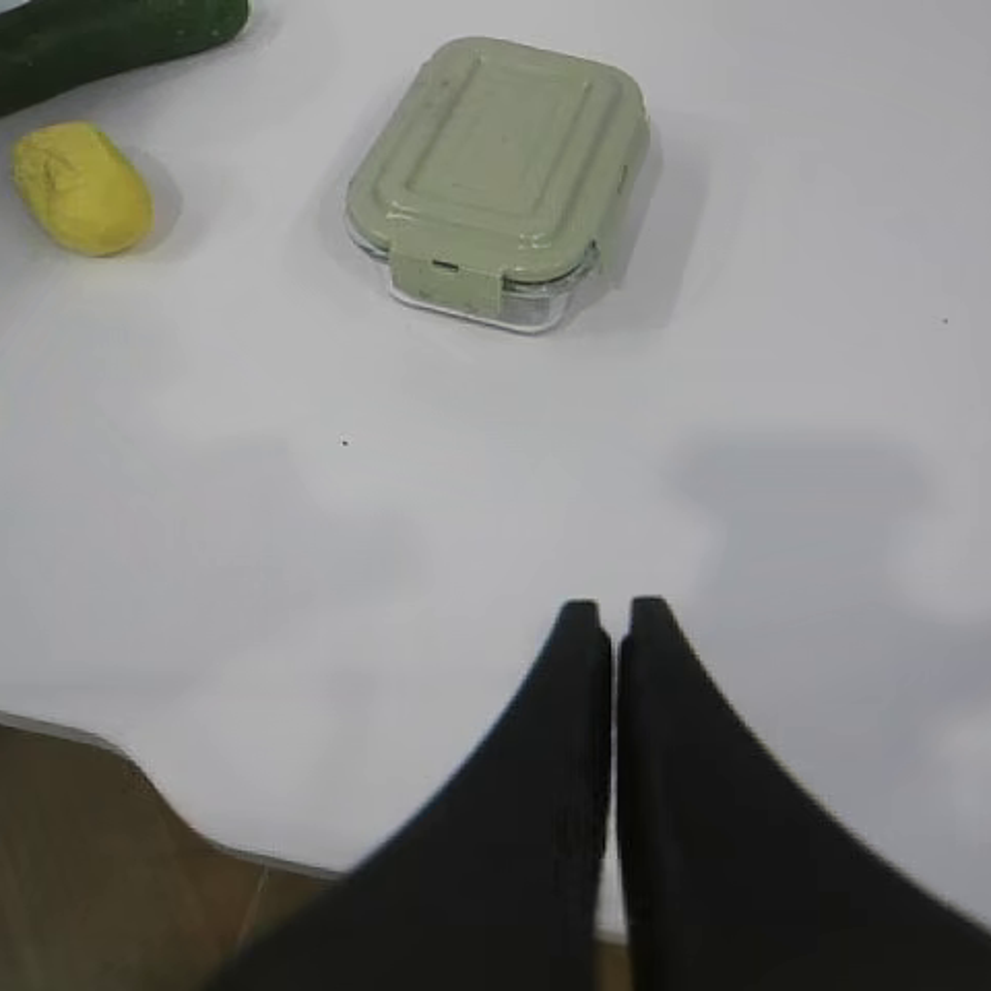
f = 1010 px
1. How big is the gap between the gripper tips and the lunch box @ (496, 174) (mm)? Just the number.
332
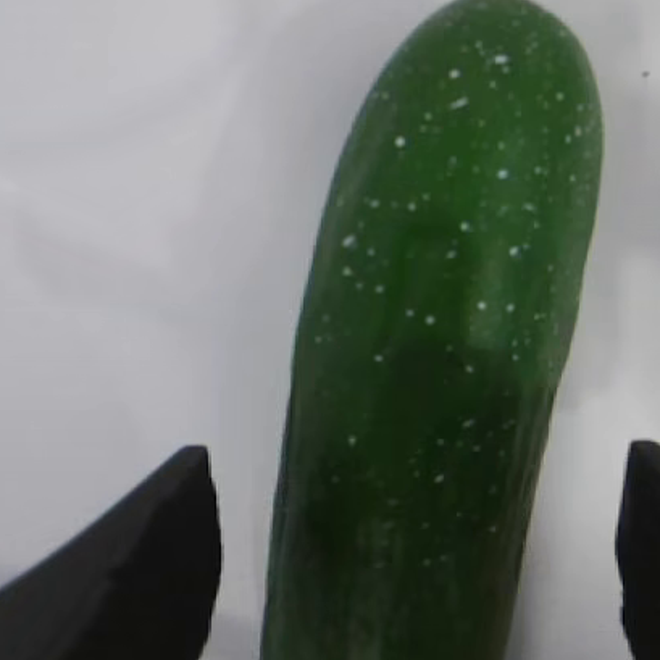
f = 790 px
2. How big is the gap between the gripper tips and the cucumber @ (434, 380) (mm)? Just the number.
19
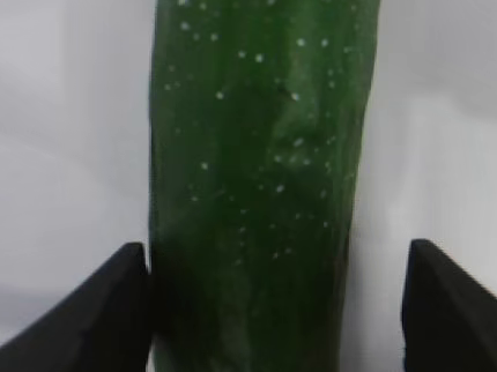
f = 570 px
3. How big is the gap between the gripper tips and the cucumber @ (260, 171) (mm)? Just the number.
31
